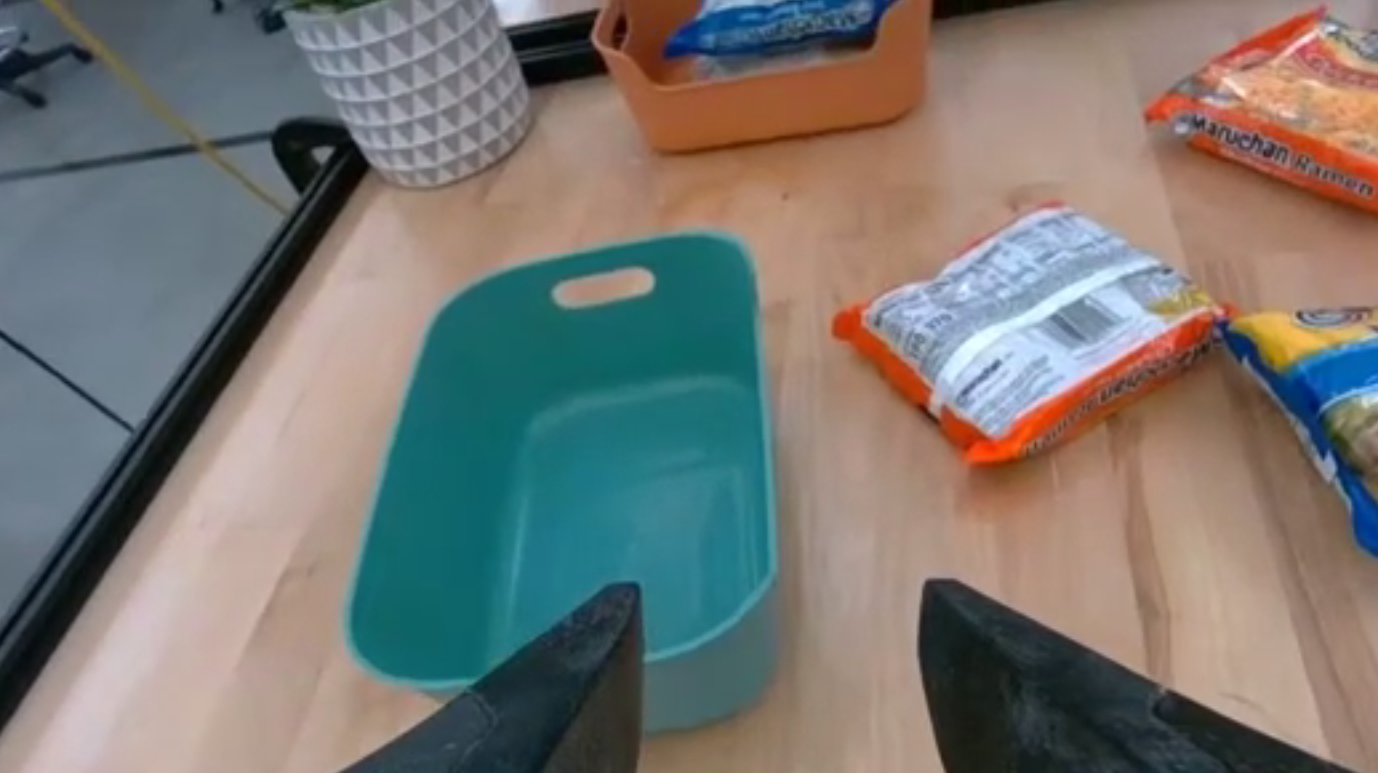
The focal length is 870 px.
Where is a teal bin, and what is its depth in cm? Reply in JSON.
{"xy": [579, 457], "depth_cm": 41.5}
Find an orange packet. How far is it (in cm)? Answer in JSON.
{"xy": [1355, 110], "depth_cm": 39.0}
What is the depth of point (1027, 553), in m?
0.33
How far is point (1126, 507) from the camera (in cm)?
33.2
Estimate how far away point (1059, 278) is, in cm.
37.3
